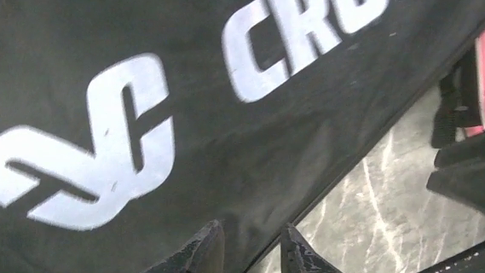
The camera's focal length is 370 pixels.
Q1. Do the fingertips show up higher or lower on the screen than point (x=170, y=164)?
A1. lower

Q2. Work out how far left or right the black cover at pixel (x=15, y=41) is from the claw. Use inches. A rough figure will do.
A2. left: 5 in

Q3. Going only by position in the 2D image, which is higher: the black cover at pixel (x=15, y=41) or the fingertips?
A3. the black cover at pixel (x=15, y=41)

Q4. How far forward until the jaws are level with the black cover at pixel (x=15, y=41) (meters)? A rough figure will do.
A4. 0.08 m

